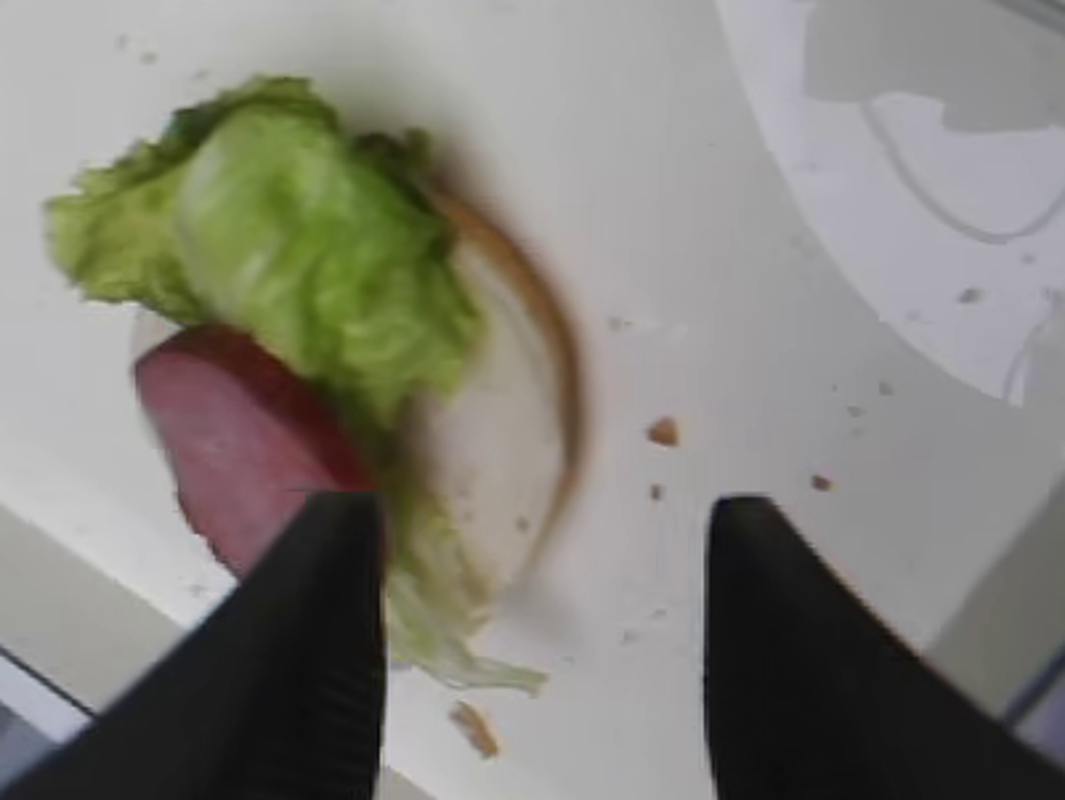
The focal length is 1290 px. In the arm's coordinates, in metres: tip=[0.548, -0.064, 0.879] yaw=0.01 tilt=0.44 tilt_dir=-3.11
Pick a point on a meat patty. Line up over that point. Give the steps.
Meat patty: at (253, 439)
Going straight down, the gripper lands at: (814, 231)
Offset right in the image ≈ -0.082 m
Offset up in the image ≈ -0.038 m
Image right, in the arm's axes = (cos(yaw), sin(yaw)) = (cos(0.01), sin(0.01)) = (1.000, 0.010)
Image up, in the arm's axes = (-sin(yaw), cos(yaw)) = (-0.010, 1.000)
Move = offset right · image right + offset up · image up = -0.082 · (1.000, 0.010) + (-0.038) · (-0.010, 1.000) = (-0.082, -0.039) m
Target = tip + move = (0.548, -0.064) + (-0.082, -0.039) = (0.466, -0.103) m
Length of the move = √((-0.082)² + (-0.039)²) = 0.091 m
Lined up before moving (within 0.02 m)? 0.091 ≥ 0.02, so no
